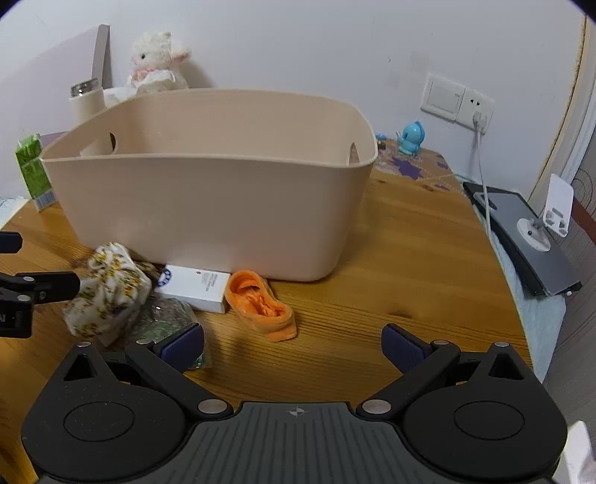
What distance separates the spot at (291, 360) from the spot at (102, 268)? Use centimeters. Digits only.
15.9
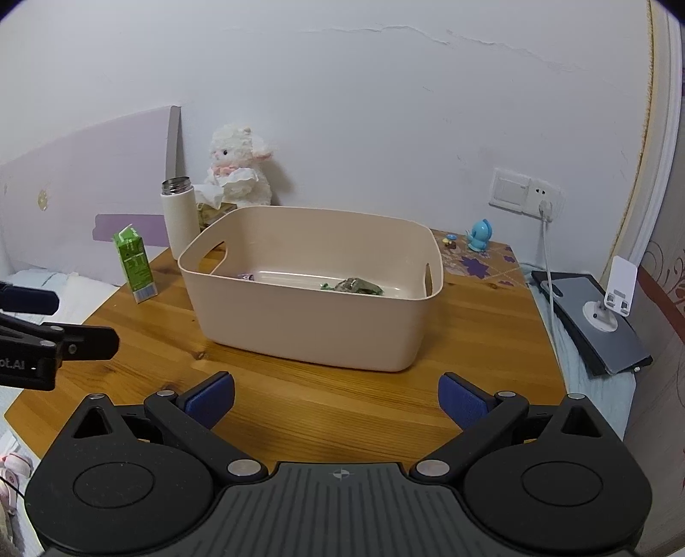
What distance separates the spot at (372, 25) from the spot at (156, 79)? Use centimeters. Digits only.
57.9
